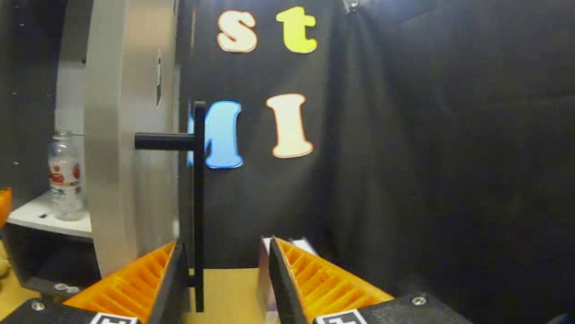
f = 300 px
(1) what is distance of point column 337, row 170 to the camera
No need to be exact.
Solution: 117 centimeters
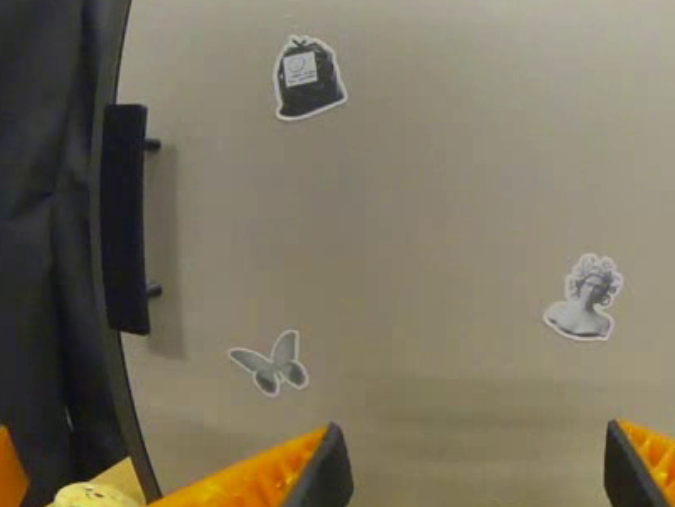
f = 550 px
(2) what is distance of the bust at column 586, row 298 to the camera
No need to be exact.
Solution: 26 centimeters
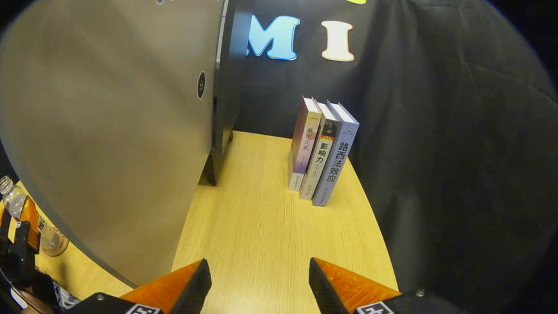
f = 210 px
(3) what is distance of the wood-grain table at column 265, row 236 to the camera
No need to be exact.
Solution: 38 centimeters
